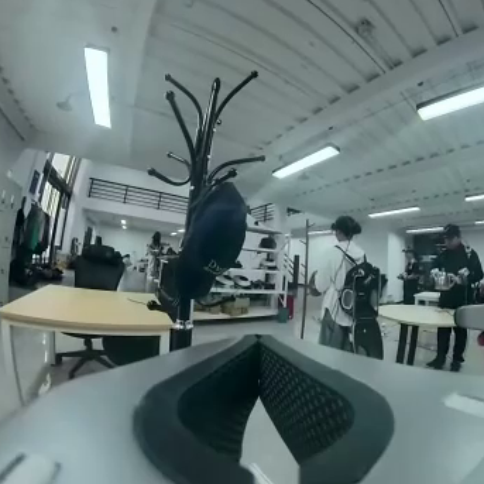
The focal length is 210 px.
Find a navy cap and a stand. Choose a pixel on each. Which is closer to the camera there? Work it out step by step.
Navy cap: at (216, 233), depth ≈ 43.6 cm
Stand: at (199, 181), depth ≈ 56.1 cm
Compare the depths: 43.6 < 56.1
Answer: navy cap
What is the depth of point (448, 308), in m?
1.756
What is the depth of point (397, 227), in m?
5.429
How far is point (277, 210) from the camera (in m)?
4.876
